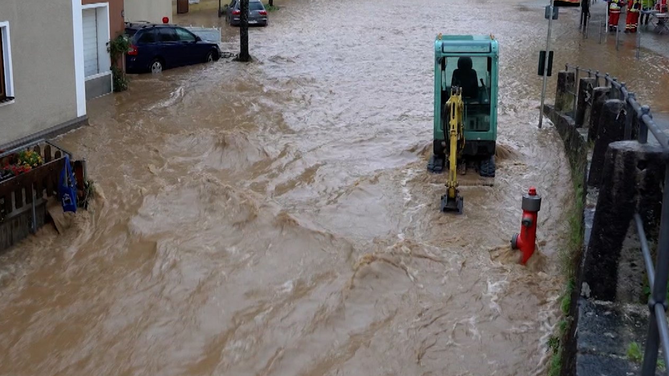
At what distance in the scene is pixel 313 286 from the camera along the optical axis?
1013cm

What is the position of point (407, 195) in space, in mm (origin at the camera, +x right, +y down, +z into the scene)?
(1089, 118, 13514)

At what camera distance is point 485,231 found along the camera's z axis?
11.9 m

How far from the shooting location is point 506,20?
4246cm

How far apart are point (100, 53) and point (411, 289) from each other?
13.0 meters

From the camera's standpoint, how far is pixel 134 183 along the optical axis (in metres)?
14.1

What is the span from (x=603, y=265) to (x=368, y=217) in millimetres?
6989

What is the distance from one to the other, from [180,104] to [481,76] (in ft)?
29.3

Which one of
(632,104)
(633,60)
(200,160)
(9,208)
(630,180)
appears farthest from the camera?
(633,60)

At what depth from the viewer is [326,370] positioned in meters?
8.19

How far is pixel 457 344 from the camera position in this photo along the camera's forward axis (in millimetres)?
8676

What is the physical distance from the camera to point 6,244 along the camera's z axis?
35.0 ft

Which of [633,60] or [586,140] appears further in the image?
[633,60]

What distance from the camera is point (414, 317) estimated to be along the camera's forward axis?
9.31 meters

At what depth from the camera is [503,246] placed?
11.3 meters

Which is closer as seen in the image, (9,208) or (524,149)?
(9,208)

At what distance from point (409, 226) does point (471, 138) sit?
2.71 meters

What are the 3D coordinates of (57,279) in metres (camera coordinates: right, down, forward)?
(-3.26, 1.08, 10.32)

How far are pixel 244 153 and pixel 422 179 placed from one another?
3527 mm

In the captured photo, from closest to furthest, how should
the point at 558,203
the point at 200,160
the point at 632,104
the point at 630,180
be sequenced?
the point at 630,180 < the point at 632,104 < the point at 558,203 < the point at 200,160

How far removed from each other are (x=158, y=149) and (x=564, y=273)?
28.5 ft

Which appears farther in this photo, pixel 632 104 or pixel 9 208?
pixel 9 208

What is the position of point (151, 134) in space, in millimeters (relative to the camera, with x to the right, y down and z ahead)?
(-3621, -1058, 17436)
